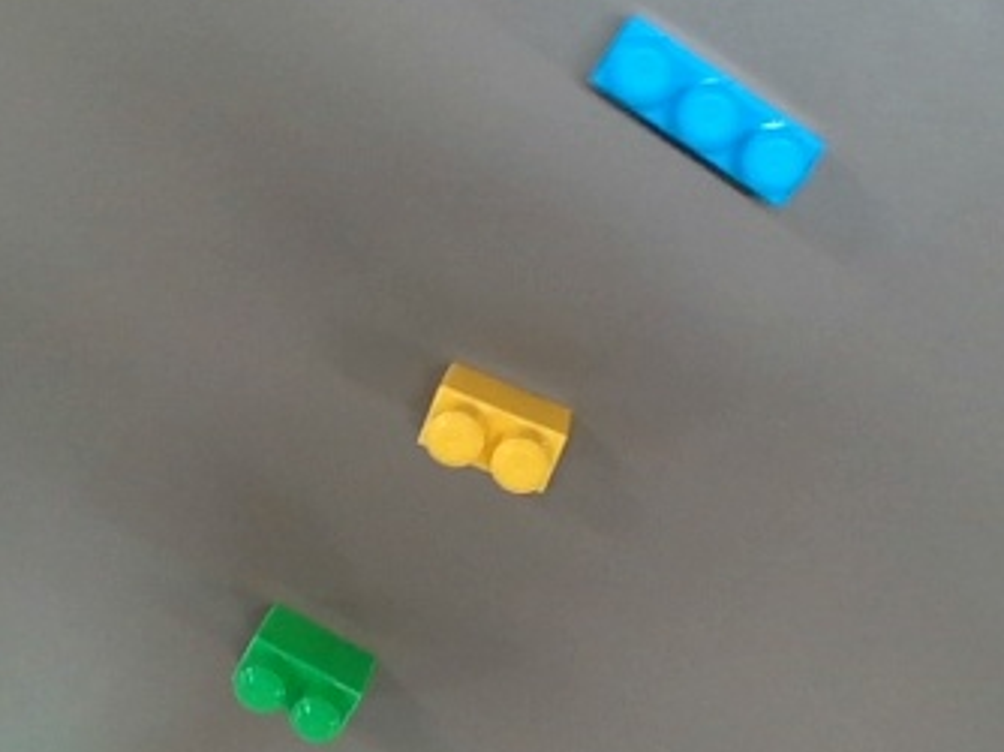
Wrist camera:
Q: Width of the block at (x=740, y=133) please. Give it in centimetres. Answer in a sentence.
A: In reality, the block at (x=740, y=133) is 3.2 centimeters wide.
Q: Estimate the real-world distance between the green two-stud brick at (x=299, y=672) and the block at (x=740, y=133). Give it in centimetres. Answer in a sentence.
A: The estimated distance from the block at (x=740, y=133) to the green two-stud brick at (x=299, y=672) is 33.0 centimeters.
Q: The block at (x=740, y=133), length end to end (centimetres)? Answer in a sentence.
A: The longest visible dimension of the block at (x=740, y=133) is 9.3 centimeters.
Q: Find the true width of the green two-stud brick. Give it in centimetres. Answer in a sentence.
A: The span of the green two-stud brick from edge to edge is 6.0 centimeters.
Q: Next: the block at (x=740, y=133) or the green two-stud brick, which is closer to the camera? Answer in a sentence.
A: Checking the block at (x=740, y=133) against the green two-stud brick, the one with less depth is the block.
